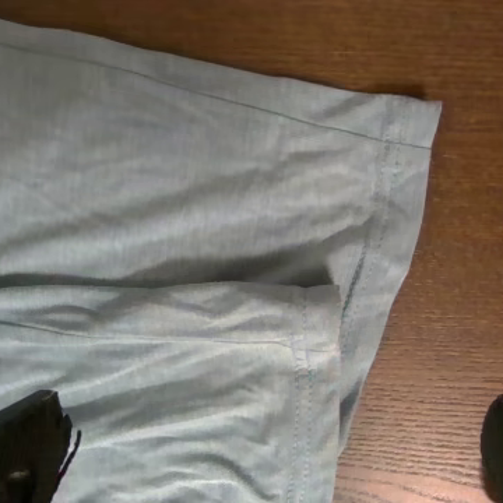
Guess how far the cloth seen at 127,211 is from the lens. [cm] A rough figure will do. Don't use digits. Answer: Twenty-one centimetres.
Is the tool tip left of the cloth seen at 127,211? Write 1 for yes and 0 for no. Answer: 0
